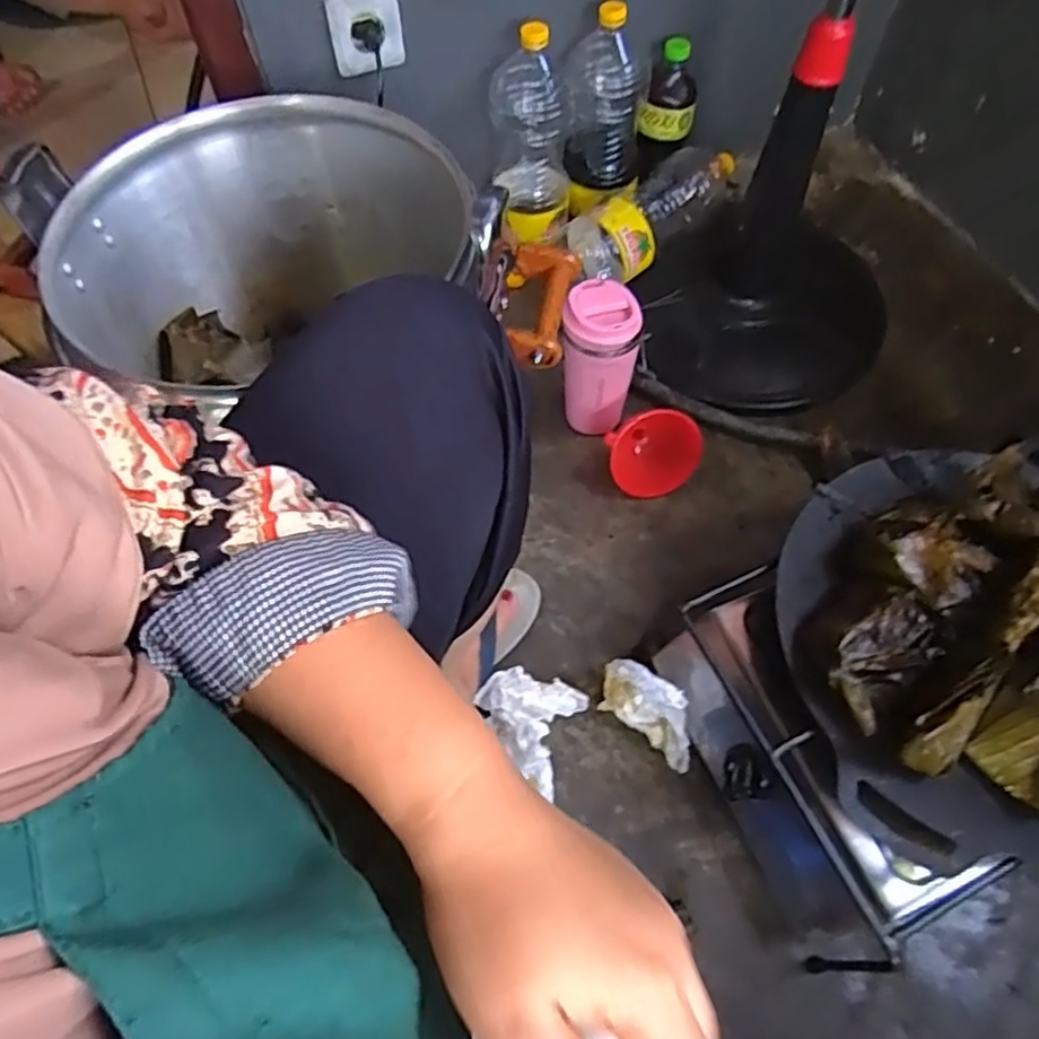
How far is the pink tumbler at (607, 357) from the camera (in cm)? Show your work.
Edges: (600, 279), (600, 436)
Actual size ≈ 18.2 cm
Size in the image = 436 − 279 = 157 px
Focal length ≈ 720 px
Distance from the camera = focal length × actual size ÷ size in the image = 720 × 18.2 ÷ 157 = 83.5 cm
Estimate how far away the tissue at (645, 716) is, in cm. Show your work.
Edges: (604, 673), (690, 744)
Actual size ≈ 10.9 cm
Size in the image = √((690 − 604)² + (744 − 673)²) = 112 px
Distance from the camera = focal length × actual size ÷ size in the image = 720 × 10.9 ÷ 112 = 70.1 cm
